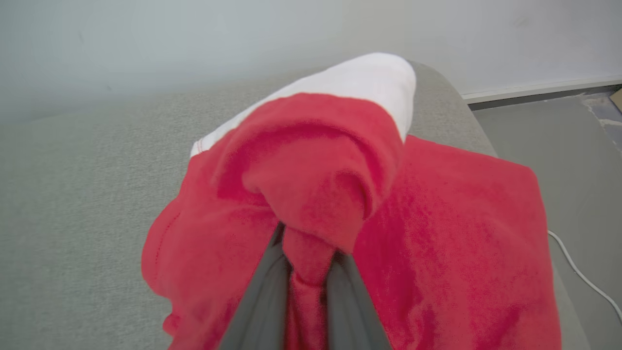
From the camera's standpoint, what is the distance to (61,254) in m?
0.19

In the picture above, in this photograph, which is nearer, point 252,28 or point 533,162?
point 252,28

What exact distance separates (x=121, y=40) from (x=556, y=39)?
0.76 metres

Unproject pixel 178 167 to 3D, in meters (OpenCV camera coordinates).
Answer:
(-0.125, -0.006, 0.227)

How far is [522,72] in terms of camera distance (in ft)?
1.68

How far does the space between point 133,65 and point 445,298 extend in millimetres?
500

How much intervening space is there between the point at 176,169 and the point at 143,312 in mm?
119

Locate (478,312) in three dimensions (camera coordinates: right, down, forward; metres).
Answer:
(0.113, 0.092, 0.155)

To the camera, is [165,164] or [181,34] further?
[181,34]

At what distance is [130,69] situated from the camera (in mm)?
379

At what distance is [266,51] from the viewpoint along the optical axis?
1.258 feet

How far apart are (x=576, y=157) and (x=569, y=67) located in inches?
10.98

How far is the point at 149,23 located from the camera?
320 mm

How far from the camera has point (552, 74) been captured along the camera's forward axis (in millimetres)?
528

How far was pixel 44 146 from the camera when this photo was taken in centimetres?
24.9

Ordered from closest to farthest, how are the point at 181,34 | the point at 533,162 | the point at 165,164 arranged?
the point at 165,164 < the point at 181,34 < the point at 533,162

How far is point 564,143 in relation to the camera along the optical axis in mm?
657

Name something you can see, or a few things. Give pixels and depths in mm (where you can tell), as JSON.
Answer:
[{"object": "garment", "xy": [437, 233], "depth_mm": 178}, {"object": "grey floor", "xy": [574, 160], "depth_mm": 635}, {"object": "white cable", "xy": [571, 262]}]
